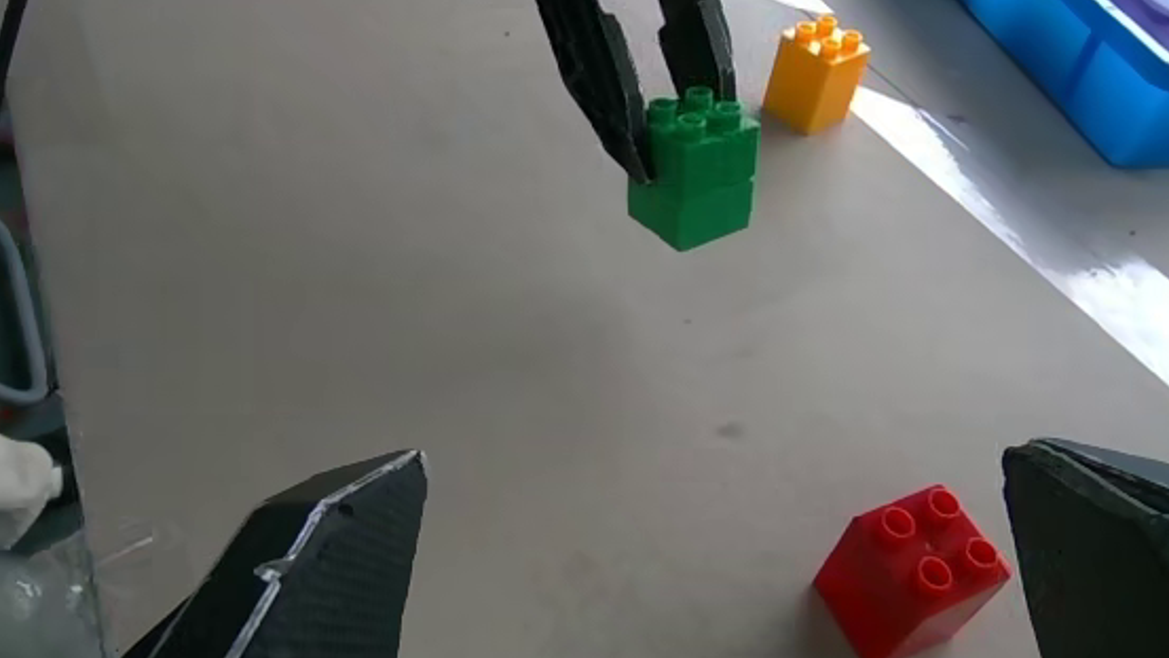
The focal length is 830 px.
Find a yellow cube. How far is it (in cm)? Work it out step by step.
Location: (819, 68)
Opposite edges: (796, 133), (834, 18)
Apparent size = √((834 − 796)² + (133 − 18)²) = 121 px
Actual size ≈ 5.1 cm
Distance from the camera = focal length × actual size ÷ apparent size = 830 × 5.1 ÷ 121 = 35.0 cm
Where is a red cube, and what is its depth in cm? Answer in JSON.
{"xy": [914, 576], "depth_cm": 20.0}
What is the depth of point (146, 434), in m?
0.24
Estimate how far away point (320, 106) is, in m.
0.34
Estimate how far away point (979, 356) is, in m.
0.30
